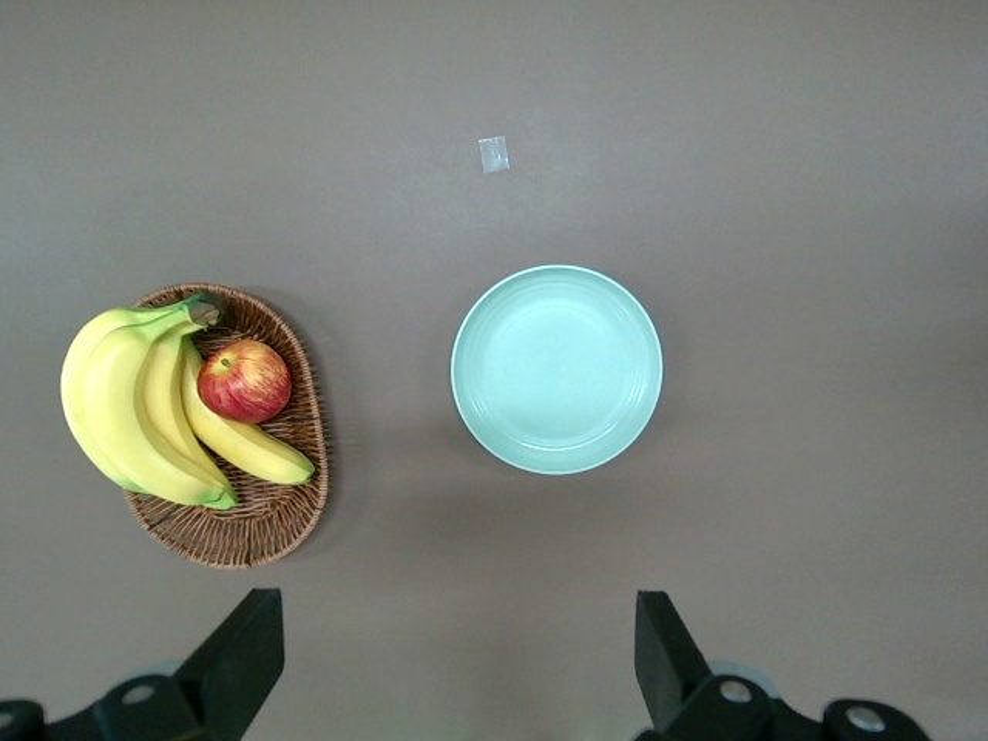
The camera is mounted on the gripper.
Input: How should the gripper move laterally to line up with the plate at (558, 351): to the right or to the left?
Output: Right
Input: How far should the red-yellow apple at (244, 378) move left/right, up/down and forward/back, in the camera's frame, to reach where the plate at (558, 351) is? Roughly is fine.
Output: Right: 28 cm, up: 3 cm and forward: 5 cm
